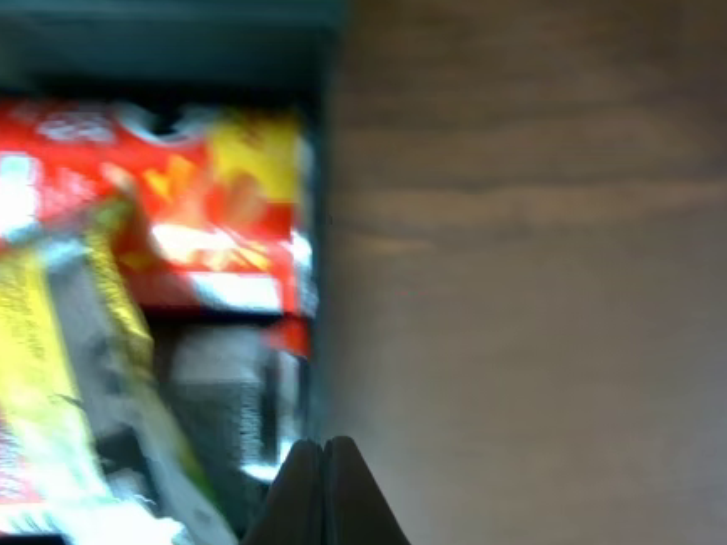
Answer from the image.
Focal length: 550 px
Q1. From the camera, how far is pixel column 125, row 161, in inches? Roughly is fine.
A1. 6 inches

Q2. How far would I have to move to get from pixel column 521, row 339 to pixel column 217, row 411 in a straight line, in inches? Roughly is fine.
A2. 5 inches

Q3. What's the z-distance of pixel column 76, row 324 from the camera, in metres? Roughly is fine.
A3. 0.13 metres

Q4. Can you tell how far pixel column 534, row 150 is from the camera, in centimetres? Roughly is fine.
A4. 23 centimetres

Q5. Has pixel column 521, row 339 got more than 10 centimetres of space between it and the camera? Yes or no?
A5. Yes

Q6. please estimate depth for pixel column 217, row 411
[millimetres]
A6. 156 millimetres

